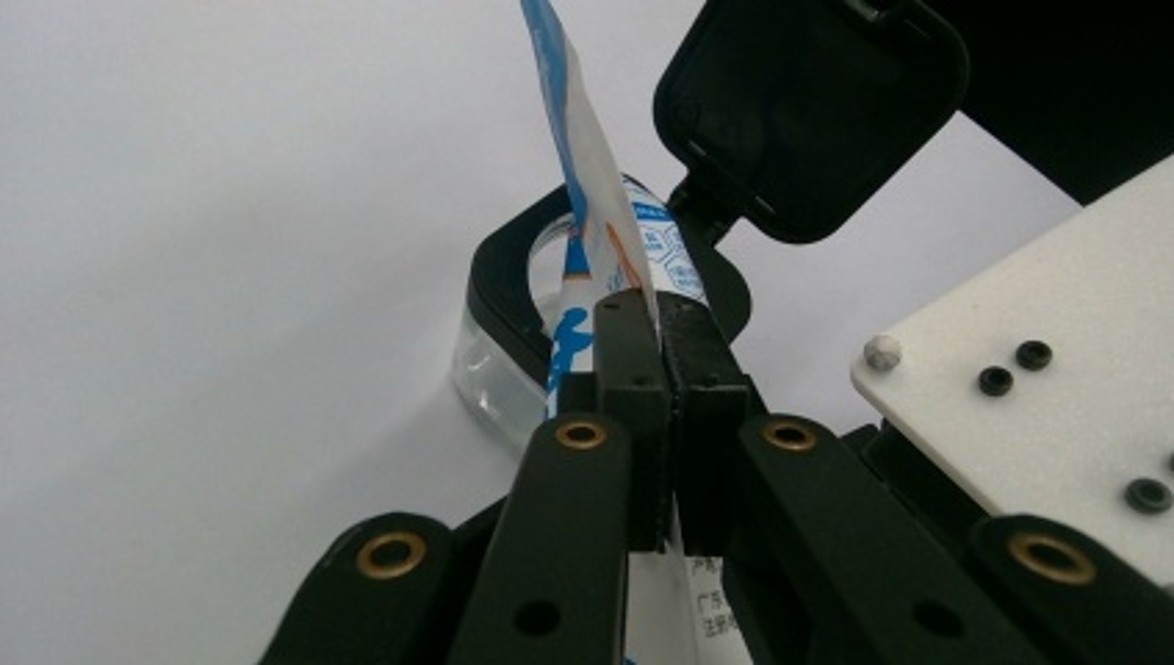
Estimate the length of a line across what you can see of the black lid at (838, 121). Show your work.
Physical size: about 8.3 cm
Edges: (657, 121), (942, 121)
Size in pixels = 942 - 657 = 285 px
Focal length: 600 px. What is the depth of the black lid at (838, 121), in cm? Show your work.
Depth = focal length * physical size / size in pixels = 600 * 8.3 / 285 = 17.5 cm
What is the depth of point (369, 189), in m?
0.269
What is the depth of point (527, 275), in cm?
17.4
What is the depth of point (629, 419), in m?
0.083
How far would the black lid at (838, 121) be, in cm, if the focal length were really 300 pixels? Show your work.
Depth = focal length * physical size / size in pixels = 300 * 8.3 / 285 = 8.7 cm
